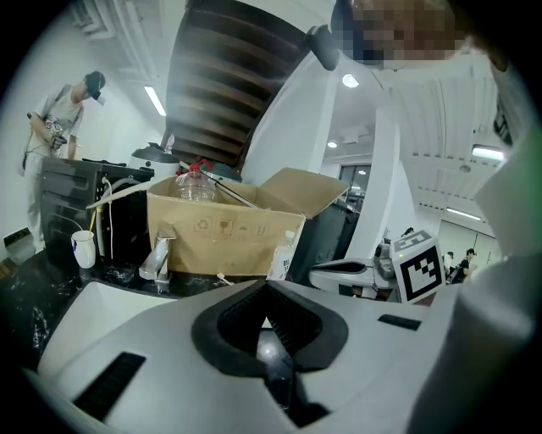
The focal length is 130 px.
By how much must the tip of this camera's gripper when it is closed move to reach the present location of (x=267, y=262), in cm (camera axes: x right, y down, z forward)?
(-1.6, 12.7, 37.6)

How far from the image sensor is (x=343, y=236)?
133.0cm

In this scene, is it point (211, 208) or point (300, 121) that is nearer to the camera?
point (211, 208)

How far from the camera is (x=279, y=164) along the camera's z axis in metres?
1.064

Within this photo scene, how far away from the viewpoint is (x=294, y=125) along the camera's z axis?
0.965 metres

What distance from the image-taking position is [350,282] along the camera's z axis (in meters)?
0.147

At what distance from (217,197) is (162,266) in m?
0.491

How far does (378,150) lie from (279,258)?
1.548 meters

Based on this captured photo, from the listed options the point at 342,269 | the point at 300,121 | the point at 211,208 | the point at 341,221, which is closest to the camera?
the point at 342,269

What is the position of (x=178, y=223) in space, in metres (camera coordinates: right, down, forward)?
(-0.259, 0.019, 0.319)

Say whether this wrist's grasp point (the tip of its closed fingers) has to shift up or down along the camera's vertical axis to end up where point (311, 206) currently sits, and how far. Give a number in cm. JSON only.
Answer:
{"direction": "up", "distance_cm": 9.6}

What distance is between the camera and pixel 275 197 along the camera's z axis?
0.709 m

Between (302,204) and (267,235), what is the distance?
22.9 cm

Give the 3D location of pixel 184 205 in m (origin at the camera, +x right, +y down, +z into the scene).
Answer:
(-0.231, -0.030, 0.309)

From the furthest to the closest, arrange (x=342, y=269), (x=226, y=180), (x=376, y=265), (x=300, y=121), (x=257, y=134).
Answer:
(x=257, y=134) > (x=226, y=180) > (x=300, y=121) > (x=342, y=269) > (x=376, y=265)

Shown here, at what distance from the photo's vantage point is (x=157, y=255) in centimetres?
24.3

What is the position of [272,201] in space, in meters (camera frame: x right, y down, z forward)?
(0.017, -0.089, 0.737)

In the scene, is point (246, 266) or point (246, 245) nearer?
point (246, 245)

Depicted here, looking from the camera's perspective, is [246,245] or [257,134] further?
[257,134]

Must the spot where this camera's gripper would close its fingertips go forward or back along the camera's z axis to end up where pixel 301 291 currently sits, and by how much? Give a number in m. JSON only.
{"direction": "back", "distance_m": 0.024}

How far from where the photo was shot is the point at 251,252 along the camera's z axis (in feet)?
1.435

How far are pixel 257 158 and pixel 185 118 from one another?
1192mm

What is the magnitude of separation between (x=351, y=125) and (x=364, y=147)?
1.347 metres

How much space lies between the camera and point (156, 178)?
93.1cm

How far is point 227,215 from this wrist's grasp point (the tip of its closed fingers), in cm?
28.5

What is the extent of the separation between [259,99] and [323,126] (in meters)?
1.140

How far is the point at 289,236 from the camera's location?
0.414m
